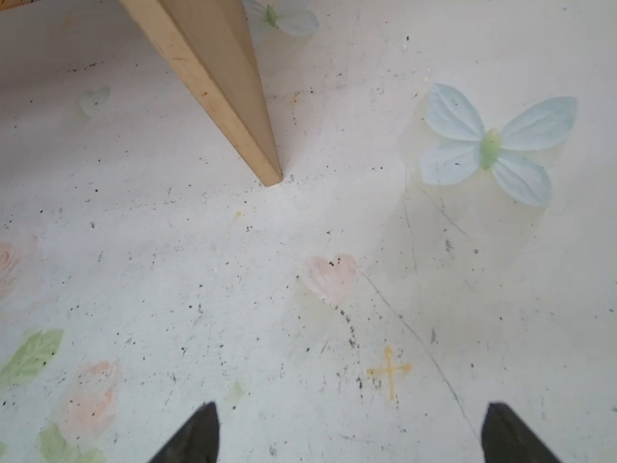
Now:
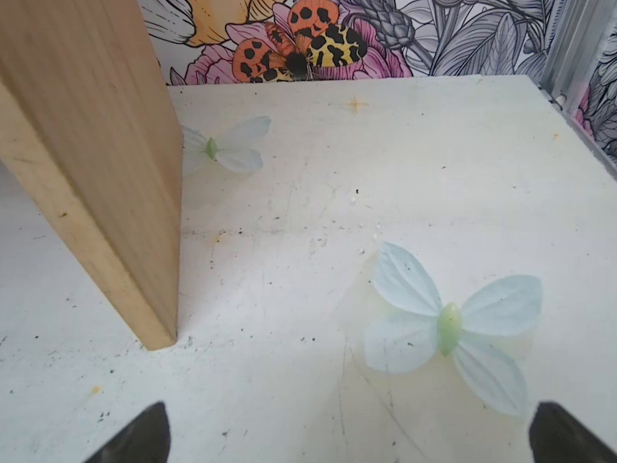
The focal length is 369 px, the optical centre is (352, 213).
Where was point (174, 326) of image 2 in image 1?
[279, 168]
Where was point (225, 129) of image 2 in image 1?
out of view
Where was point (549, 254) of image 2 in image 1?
[589, 74]
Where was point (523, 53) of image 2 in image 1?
out of view
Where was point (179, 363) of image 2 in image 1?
[288, 192]
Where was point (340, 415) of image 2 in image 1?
[406, 215]
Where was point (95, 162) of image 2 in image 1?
[211, 52]
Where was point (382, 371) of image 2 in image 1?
[436, 184]
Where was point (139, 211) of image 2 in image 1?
[240, 85]
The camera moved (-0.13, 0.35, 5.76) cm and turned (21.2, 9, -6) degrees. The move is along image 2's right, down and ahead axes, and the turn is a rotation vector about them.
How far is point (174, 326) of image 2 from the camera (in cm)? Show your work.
Match in image 1: (279, 168)
Lens distortion: small, but non-square pixels can throw off triangulation
Estimated depth ≈ 20.3 cm
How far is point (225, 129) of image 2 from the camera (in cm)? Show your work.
Match in image 1: out of view, so can't triangulate
Estimated depth ≈ 34.3 cm
